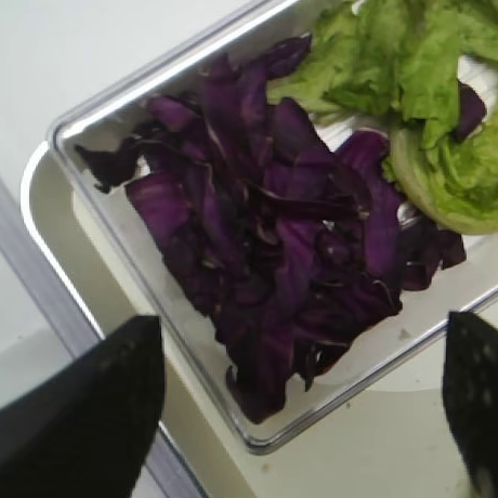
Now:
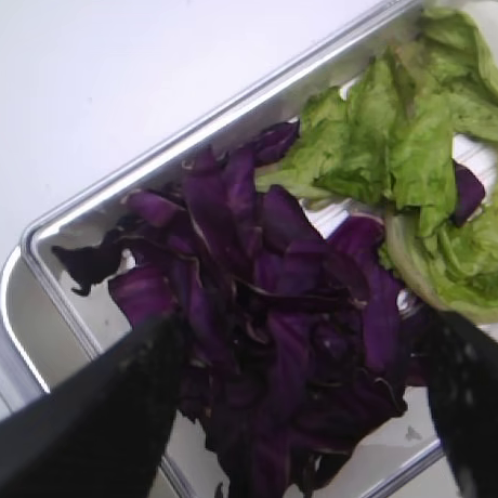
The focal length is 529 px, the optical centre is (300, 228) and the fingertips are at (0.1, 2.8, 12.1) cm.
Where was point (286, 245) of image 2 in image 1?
[295, 156]
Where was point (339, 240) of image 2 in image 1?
[345, 154]
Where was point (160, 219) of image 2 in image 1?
[177, 124]
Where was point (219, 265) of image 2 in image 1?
[232, 171]
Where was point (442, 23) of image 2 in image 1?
out of view
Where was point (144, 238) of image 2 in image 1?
[161, 143]
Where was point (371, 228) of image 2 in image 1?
[376, 143]
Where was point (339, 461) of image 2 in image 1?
[338, 353]
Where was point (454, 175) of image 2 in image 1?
[458, 93]
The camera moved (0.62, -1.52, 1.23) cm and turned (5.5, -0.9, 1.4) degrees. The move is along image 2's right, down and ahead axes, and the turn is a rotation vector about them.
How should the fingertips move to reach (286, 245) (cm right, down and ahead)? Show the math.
Match in image 1: (295, 156)
Lens distortion: small
With the camera's turn undone = (295, 156) rotated by (-5.5, 0.9, -1.4) degrees = (302, 207)
Shift in y = 207 - 245 = -38 px
Pixels from centre = 207 - 228 = -21 px
Depth = (focal length * move down - pixels from centre * move ahead) / shift = (529 * (-1.52) - (-21) * 1.23) / (-38) = (-804.08 - (-25.83)) / (-38) = -778.25 / (-38) = 20.5 cm
Right of the camera = (x - centre x) * depth / focal length = (286 - 300) * 20.5 / 529 = -0.5 cm
Down from the camera = (y - centre y) * depth / focal length = (245 - 228) * 20.5 / 529 = 0.7 cm
From the fingertips = (right, down, depth) - fingertips = (-0.5, 0.7, 20.5) - (0.1, 2.8, 12.1) = (-0.6, -2.1, 8.4) cm
Is that point where the fingertips would close? no
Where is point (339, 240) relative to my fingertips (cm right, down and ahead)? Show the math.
Match in image 1: (345, 154)
Lens distortion: small
With the camera's turn undone = (345, 154) rotated by (-5.5, 0.9, -1.4) degrees = (352, 204)
Shift in y = 204 - 240 = -36 px
Pixels from centre = 204 - 228 = -24 px
Depth = (focal length * move down - pixels from centre * move ahead) / shift = (529 * (-1.52) - (-24) * 1.23) / (-36) = (-804.08 - (-29.52)) / (-36) = -774.56 / (-36) = 21.5 cm
Right of the camera = (x - centre x) * depth / focal length = (339 - 300) * 21.5 / 529 = 1.6 cm
Down from the camera = (y - centre y) * depth / focal length = (240 - 228) * 21.5 / 529 = 0.5 cm
From the fingertips = (right, down, depth) - fingertips = (1.6, 0.5, 21.5) - (0.1, 2.8, 12.1) = (1.5, -2.3, 9.4) cm
Is that point where the fingertips would close? no
